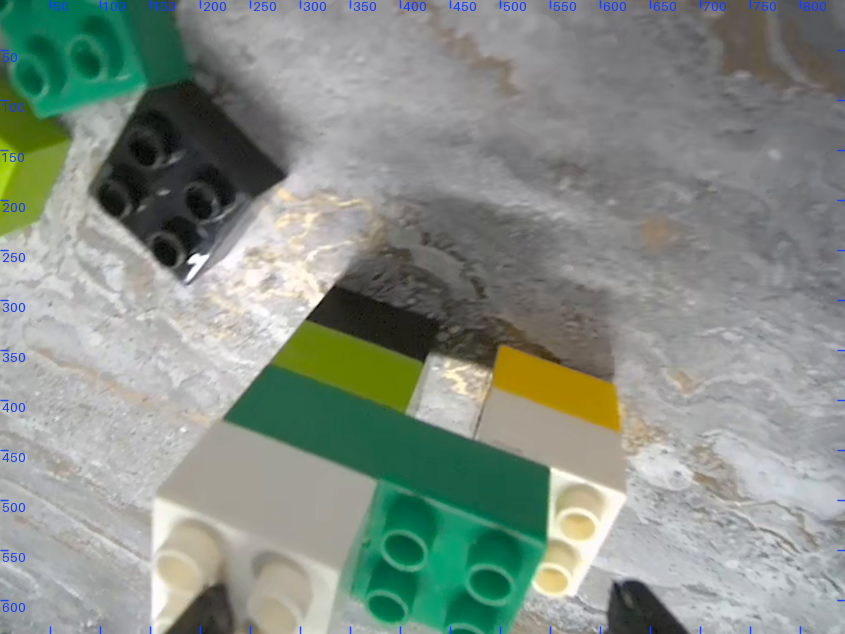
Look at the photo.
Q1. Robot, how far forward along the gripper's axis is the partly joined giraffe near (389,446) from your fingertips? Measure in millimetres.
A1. Approx. 22 mm.

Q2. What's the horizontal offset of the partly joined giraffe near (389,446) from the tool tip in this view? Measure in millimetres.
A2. For the partly joined giraffe near (389,446): 8 mm left.

